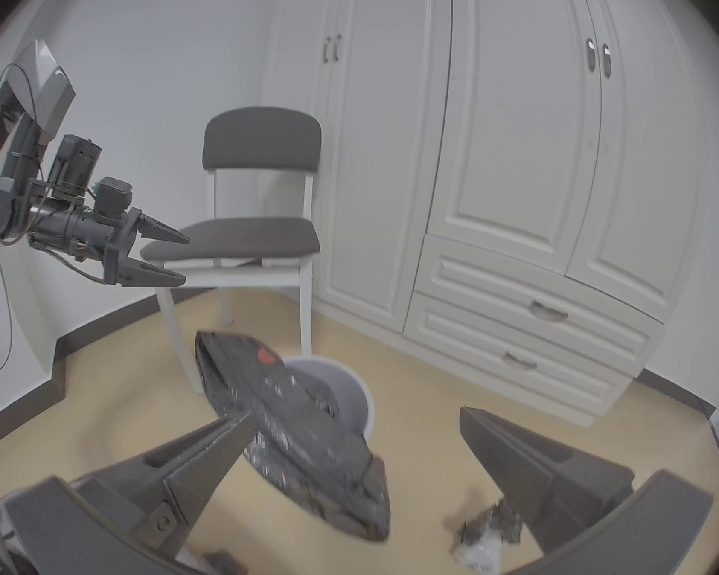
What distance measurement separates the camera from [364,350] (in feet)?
2.652

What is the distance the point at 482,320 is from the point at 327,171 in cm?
70.9

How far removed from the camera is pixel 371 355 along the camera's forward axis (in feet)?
2.591

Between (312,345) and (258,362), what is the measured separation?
0.510m

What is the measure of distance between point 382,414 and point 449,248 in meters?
0.505

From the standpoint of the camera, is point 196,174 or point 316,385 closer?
point 316,385

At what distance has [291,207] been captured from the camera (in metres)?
0.873

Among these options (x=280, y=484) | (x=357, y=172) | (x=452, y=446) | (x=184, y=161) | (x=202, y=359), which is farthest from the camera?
(x=184, y=161)

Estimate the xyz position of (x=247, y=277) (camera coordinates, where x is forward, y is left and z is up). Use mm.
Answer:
(421, 228, 24)

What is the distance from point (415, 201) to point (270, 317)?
730 mm

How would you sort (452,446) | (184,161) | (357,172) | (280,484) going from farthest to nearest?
(184,161) → (357,172) → (452,446) → (280,484)

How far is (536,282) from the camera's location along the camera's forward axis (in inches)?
19.52

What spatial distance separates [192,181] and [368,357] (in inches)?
43.67

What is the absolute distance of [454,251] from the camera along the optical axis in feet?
1.964

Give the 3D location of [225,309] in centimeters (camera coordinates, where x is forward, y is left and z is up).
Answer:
(82.1, 55.0, -8.3)

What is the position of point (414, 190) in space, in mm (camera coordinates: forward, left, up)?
(606, -157, 278)

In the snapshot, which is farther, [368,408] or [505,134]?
[505,134]

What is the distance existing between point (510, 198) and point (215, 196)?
0.893 m

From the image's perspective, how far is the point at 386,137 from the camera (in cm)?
58.8

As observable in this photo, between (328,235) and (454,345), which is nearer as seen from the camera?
(454,345)

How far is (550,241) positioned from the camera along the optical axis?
0.451 meters

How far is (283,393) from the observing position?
0.272 metres

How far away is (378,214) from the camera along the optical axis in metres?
0.688
